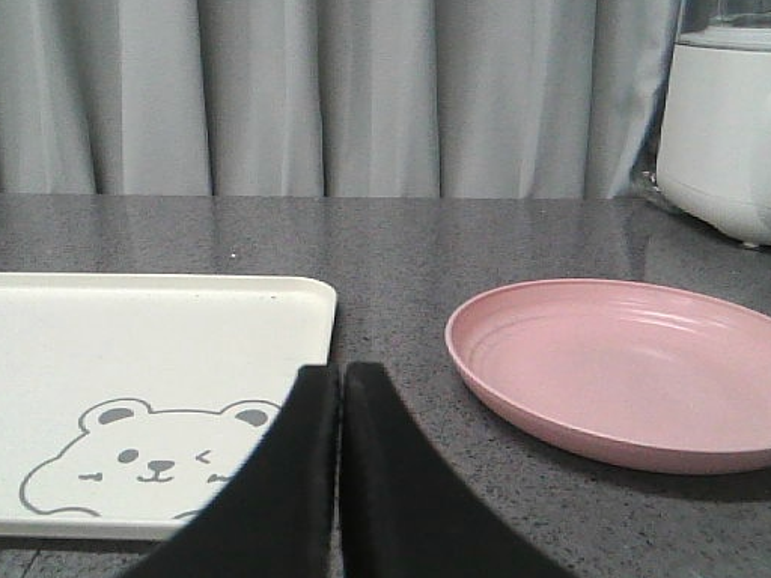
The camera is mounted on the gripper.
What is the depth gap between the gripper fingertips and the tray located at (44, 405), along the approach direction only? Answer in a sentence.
The axial distance from the jaws to the tray located at (44, 405) is 23.2 cm.
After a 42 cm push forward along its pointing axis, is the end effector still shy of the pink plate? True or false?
false
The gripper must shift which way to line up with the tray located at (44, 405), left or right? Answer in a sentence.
Aligning the TCP with the tray located at (44, 405) requires a shift to the left.
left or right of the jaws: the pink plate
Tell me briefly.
Measured against the claw, the pink plate lies right.
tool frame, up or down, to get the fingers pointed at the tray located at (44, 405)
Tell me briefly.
Shift down.
